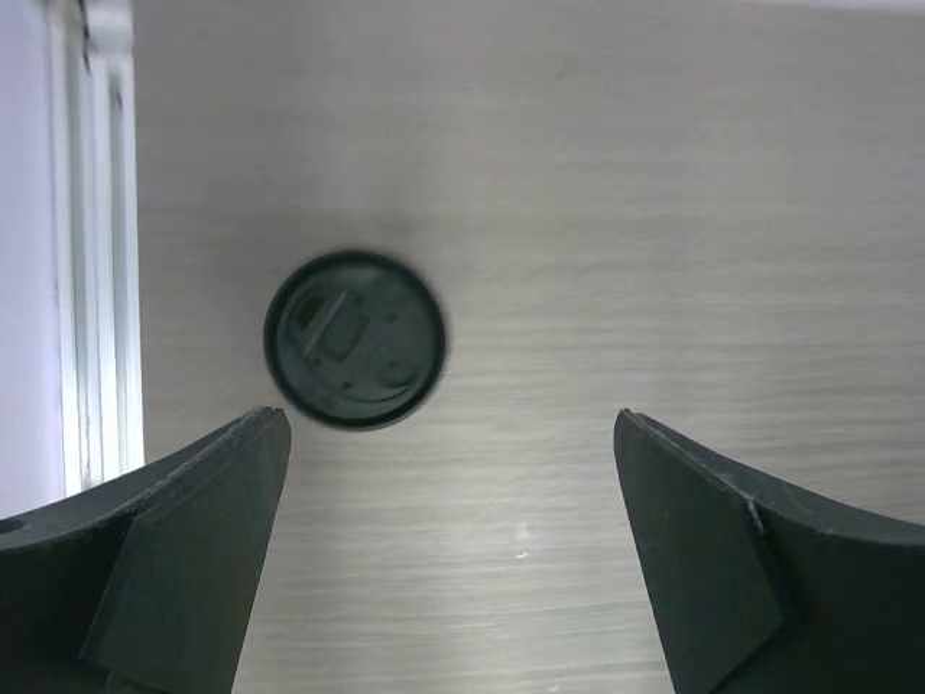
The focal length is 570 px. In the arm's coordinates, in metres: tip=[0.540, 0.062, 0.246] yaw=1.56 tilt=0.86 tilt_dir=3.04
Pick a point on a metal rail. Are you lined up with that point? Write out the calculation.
Metal rail: pixel (87, 246)
Going straight down, the gripper lands at: (426, 381)
Error right in the picture: about -0.207 m
Error up in the picture: about 0.078 m
Picture right, in the arm's axes = (cos(yaw), sin(yaw)) = (cos(1.56), sin(1.56)) = (0.011, 1.000)
Picture up, in the arm's axes = (-sin(yaw), cos(yaw)) = (-1.000, 0.011)
Move = error right * picture right + error up * picture up = -0.207 * (0.011, 1.000) + 0.078 * (-1.000, 0.011) = (-0.080, -0.206) m
Target = tip + move = (0.540, 0.062) + (-0.080, -0.206) = (0.460, -0.144) m
Length of the move = sqrt((-0.080)^2 + (-0.206)^2) = 0.221 m
Lined up (within 0.02 m)? 0.221 >= 0.02, so no
